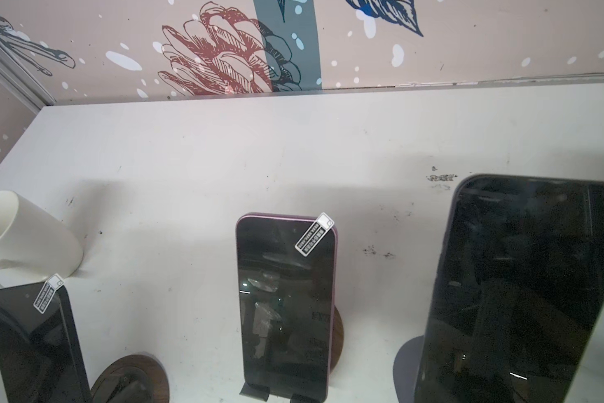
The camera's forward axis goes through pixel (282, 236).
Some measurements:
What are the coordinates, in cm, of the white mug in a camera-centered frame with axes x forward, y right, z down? (29.0, -29.0, -0.3)
